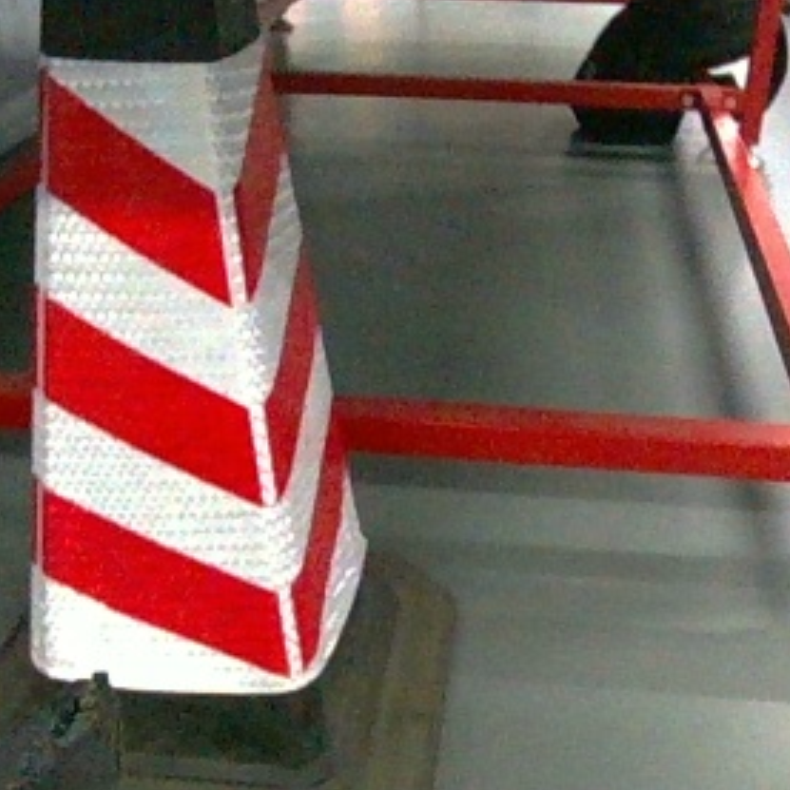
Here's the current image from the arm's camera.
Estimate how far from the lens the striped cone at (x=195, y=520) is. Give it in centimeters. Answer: The depth is 73.3 cm.
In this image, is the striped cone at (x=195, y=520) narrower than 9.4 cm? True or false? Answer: false
